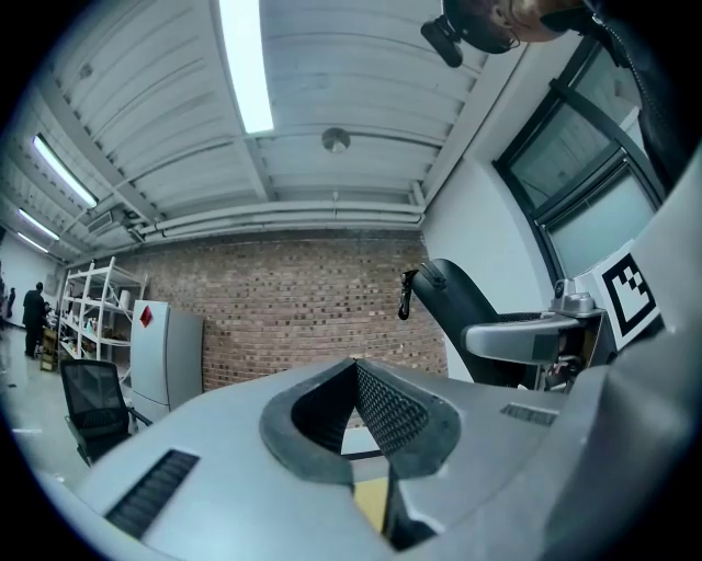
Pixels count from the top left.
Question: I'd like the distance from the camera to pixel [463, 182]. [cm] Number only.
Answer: 122.4

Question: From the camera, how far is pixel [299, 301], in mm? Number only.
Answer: 1599

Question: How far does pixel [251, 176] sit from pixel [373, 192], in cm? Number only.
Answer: 131.9

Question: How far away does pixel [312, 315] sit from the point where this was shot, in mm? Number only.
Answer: 1573

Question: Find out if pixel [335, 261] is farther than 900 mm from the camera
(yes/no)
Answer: yes

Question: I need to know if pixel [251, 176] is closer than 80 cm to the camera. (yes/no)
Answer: no

